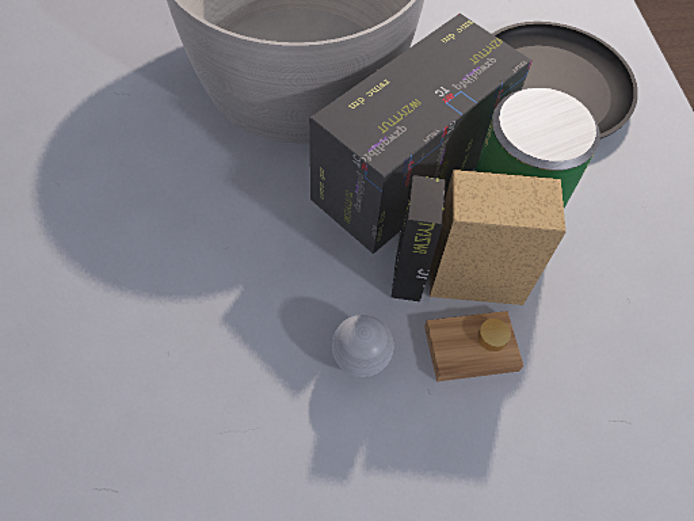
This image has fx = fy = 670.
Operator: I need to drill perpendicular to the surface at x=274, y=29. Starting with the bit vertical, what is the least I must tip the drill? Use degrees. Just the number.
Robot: 0
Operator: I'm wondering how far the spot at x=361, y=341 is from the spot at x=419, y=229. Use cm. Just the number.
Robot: 8.4
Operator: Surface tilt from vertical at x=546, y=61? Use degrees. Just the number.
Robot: 90
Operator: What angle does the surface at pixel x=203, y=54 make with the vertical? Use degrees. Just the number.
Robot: 6
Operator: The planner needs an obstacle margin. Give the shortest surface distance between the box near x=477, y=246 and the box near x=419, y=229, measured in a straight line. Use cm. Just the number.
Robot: 0.5
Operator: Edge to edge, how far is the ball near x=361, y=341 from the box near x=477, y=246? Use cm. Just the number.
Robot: 5.2
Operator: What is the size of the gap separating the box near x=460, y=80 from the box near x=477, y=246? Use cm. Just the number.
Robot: 2.9
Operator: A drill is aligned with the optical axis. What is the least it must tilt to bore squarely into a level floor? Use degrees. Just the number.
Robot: 31
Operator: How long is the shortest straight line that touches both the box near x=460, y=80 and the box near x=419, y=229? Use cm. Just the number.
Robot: 1.4
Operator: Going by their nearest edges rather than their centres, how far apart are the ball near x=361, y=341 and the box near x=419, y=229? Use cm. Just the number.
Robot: 3.3
